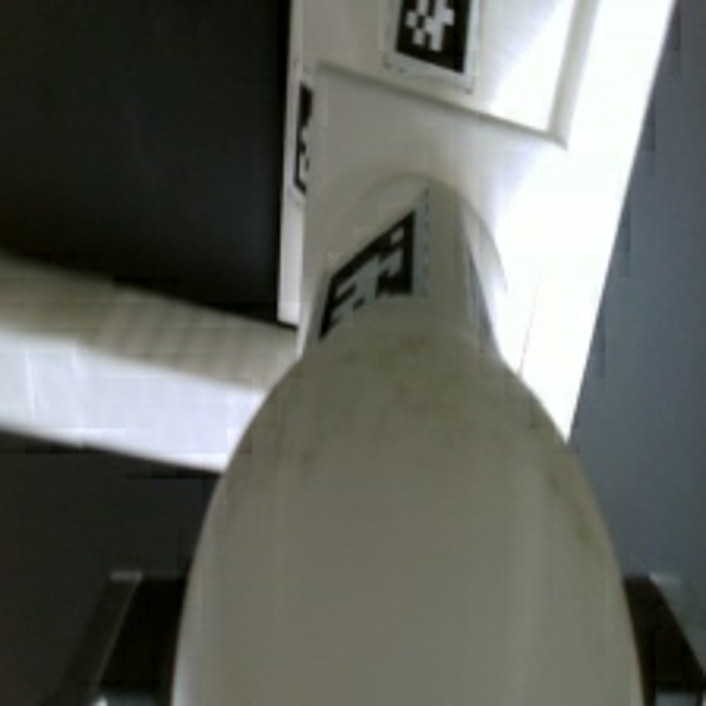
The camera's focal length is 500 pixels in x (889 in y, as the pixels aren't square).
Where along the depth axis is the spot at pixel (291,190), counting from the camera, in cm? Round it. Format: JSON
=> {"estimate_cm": 17}
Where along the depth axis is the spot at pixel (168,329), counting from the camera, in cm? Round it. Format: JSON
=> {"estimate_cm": 18}
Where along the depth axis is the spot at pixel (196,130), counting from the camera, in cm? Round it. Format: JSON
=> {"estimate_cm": 18}
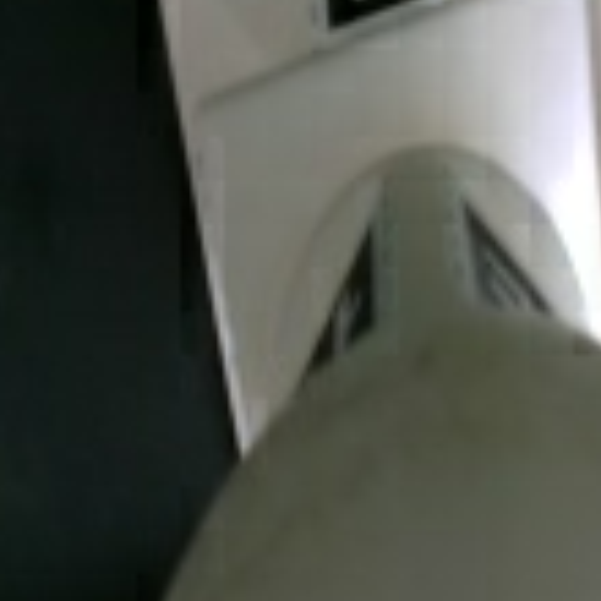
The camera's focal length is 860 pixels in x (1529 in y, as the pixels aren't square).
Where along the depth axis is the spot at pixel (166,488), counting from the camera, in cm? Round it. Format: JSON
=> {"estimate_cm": 21}
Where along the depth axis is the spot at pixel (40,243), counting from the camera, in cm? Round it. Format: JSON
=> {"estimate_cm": 20}
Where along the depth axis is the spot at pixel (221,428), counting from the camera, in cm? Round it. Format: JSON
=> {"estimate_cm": 20}
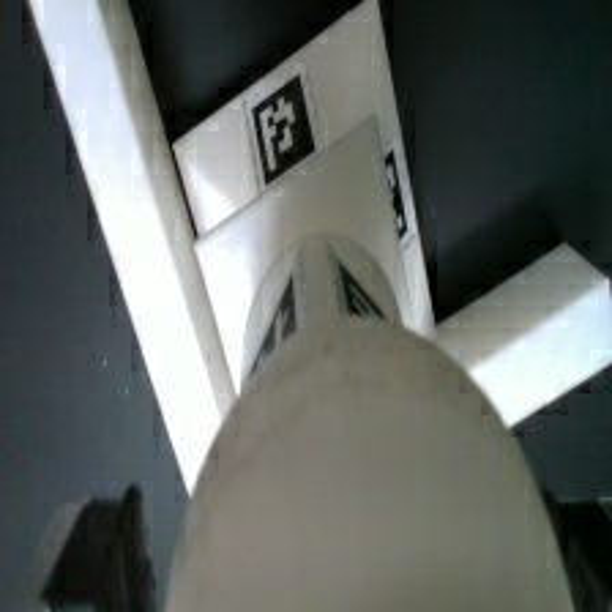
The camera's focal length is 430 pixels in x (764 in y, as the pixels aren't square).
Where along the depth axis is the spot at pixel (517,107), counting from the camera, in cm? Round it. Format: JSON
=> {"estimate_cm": 18}
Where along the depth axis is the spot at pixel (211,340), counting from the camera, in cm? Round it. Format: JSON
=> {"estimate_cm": 17}
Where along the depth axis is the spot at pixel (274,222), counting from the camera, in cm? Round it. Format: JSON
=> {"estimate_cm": 13}
